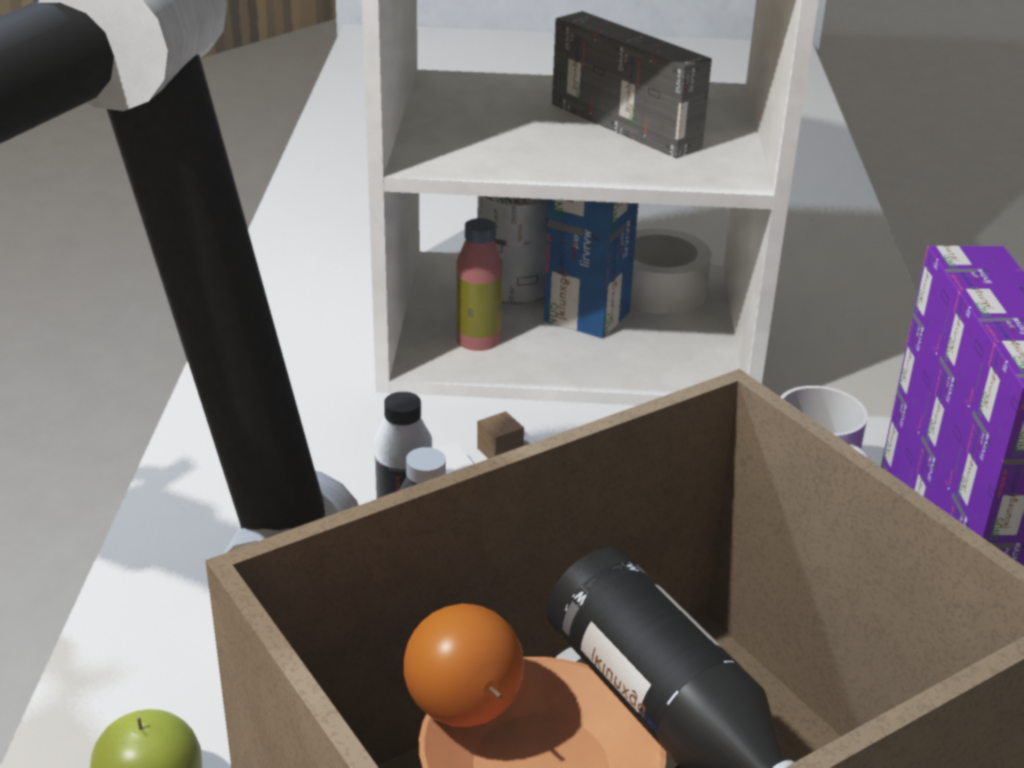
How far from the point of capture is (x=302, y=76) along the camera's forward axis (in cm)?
423.8

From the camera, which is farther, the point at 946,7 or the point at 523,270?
the point at 946,7

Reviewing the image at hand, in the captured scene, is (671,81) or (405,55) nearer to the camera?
(671,81)

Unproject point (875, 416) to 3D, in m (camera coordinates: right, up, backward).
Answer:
(0.349, -0.031, -1.317)

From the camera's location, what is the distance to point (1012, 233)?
11.291 ft

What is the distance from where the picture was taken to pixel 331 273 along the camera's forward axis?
1530 millimetres

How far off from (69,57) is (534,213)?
0.70 metres

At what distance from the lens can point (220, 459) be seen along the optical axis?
931mm

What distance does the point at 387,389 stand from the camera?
1327 millimetres

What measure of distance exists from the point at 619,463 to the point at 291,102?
333.3cm

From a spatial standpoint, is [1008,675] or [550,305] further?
[550,305]

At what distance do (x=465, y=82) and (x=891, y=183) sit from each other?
2.52 m

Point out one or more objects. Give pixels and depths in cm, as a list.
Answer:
- box (631, 83): 126.6 cm
- bottle (479, 288): 133.5 cm

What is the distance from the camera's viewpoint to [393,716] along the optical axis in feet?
3.02

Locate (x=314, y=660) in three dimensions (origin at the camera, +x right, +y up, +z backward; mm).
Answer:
(-123, -172, -852)

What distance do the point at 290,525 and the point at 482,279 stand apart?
452 mm

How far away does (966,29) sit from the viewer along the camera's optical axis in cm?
478.6

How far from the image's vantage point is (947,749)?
731mm
